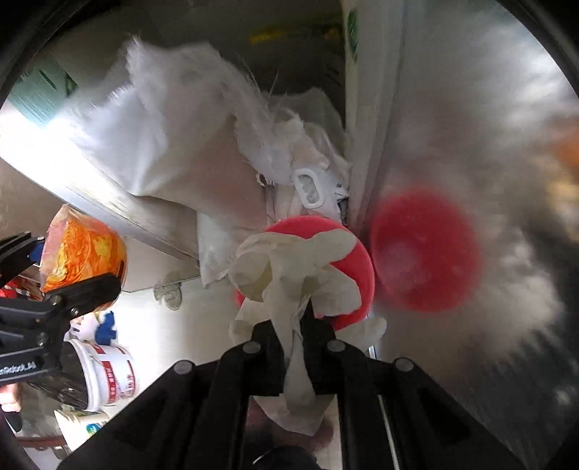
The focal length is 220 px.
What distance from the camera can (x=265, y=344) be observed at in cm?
8.3

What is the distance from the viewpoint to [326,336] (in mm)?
88

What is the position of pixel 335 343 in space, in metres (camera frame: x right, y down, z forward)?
(0.018, 0.038, 0.080)

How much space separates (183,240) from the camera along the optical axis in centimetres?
42.8

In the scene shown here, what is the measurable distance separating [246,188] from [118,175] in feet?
0.713

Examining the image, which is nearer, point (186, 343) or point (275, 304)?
point (275, 304)

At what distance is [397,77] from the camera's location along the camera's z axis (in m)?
0.094

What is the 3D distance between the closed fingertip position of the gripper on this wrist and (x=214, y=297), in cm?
52.0

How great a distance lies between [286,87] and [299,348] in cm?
33.5

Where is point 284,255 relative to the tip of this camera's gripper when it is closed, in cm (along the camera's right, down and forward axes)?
(-0.5, -3.2, -1.8)

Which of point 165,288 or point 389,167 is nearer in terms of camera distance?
point 389,167

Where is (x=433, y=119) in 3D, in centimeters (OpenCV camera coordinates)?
(7.8, -6.9, 8.7)

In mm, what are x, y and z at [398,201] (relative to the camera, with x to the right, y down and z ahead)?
(96, -40, 178)

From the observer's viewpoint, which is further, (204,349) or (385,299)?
(204,349)

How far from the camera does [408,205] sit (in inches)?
6.32

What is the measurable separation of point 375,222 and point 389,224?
4.4 centimetres

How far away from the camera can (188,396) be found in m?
0.052

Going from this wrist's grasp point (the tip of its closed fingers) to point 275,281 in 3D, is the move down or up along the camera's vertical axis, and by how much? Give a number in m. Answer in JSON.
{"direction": "up", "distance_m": 0.020}

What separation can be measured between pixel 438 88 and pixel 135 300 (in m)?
0.902

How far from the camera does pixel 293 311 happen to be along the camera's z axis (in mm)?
94

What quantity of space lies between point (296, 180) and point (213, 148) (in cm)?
13.7

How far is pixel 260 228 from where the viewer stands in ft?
1.514

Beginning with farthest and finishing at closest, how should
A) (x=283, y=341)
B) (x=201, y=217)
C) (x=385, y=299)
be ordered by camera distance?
(x=201, y=217) > (x=385, y=299) > (x=283, y=341)

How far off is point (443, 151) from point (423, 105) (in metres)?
0.029

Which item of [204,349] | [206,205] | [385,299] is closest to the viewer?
[385,299]

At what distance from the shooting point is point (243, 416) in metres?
0.048

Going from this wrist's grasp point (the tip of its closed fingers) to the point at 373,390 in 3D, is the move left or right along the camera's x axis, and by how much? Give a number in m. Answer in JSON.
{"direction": "right", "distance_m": 0.024}
